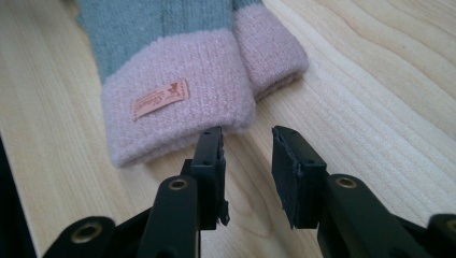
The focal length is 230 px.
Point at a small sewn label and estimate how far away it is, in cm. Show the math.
Position in the image: (171, 94)
Endpoints: (133, 110), (187, 86)
Size in pixels = sqrt((187 - 133)**2 + (110 - 86)**2) = 59 px
Physical size ~ 3.2 cm
Distance from the camera = focal length * physical size / size in pixels = 230 * 3.2 / 59 = 12.5 cm
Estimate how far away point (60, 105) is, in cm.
16.0
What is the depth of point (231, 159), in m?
0.129
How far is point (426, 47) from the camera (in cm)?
12.7
